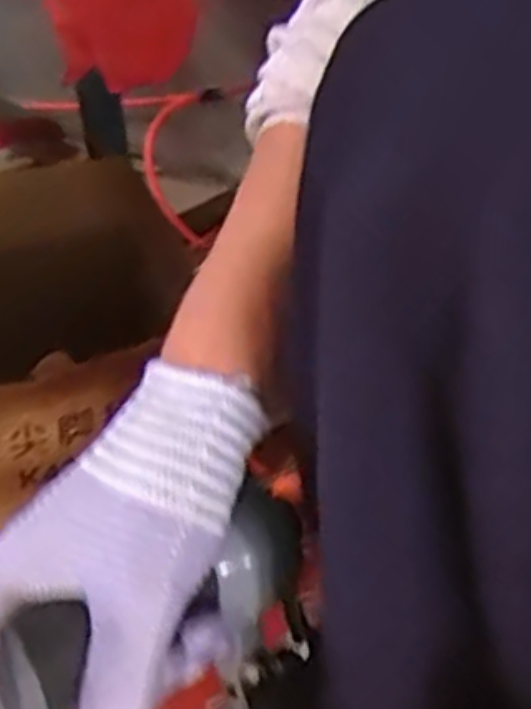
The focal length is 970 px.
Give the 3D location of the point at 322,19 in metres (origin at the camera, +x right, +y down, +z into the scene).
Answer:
(0.022, -0.132, 0.380)

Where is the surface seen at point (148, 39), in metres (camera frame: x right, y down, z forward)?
(-0.077, -0.207, 0.629)

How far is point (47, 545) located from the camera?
13.05 inches

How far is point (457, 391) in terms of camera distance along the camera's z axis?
0.878 ft

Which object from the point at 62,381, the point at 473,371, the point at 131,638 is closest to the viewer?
the point at 473,371

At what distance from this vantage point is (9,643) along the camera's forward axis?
0.31 metres

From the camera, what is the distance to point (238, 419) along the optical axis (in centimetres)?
34.0

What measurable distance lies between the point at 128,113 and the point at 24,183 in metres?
0.37

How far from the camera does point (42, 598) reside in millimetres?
331

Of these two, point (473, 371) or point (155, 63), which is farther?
point (155, 63)

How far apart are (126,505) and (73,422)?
0.30 meters

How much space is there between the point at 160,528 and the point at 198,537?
0.01 metres

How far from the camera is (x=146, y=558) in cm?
31.6

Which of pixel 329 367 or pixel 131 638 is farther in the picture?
pixel 131 638

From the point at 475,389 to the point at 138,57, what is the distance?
437 millimetres

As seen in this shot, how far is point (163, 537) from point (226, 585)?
2.27 inches

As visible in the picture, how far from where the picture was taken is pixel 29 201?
893 mm

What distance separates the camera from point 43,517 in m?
0.34

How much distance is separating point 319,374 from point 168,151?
898mm

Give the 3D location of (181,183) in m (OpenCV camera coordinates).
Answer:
(-0.104, -0.211, 1.184)

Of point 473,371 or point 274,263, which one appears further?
point 274,263

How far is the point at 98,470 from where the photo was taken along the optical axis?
1.099 ft

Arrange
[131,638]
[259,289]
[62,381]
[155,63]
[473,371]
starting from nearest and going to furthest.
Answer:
[473,371], [131,638], [259,289], [62,381], [155,63]
